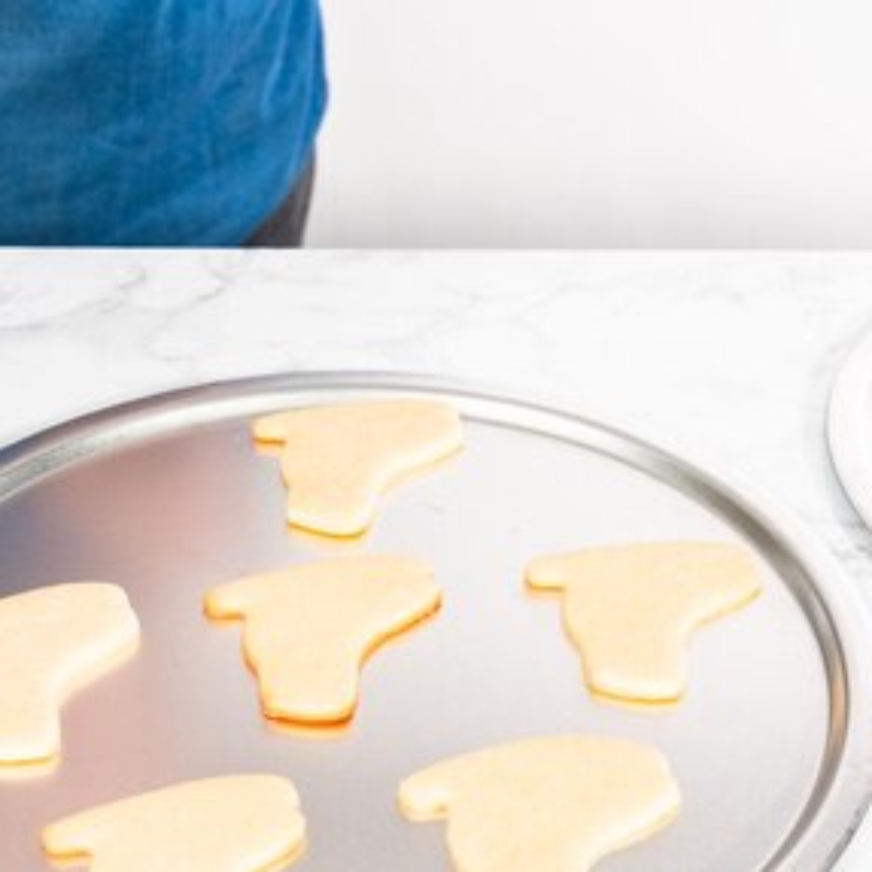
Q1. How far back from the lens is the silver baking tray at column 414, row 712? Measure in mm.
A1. 1143 mm

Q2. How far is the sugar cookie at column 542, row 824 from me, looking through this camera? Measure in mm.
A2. 1082 mm

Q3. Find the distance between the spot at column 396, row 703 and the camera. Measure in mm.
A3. 1148 mm

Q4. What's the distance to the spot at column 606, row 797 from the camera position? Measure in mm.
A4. 1092 mm

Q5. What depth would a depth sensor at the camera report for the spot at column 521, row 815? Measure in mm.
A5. 1085 mm

